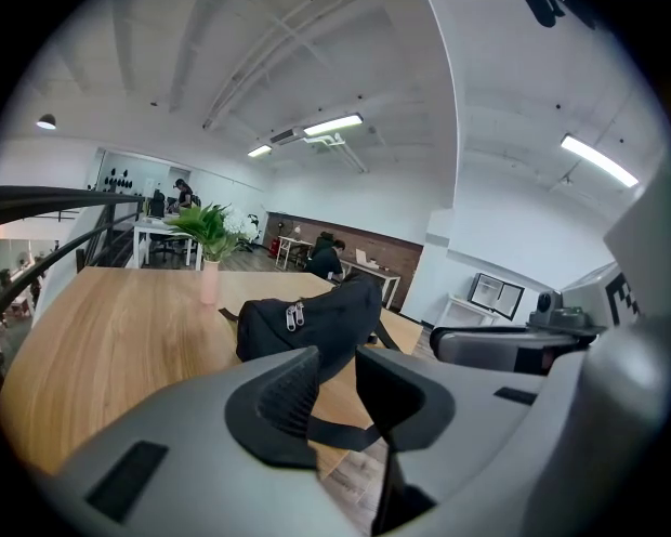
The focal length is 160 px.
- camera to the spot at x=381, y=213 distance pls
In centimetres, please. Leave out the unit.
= 322.1
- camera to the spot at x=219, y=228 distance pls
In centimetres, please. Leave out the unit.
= 35.8
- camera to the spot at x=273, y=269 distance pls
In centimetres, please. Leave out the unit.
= 359.4
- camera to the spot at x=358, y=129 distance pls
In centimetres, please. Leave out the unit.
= 248.0
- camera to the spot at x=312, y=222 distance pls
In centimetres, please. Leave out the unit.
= 431.4
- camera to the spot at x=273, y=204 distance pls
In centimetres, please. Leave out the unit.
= 523.6
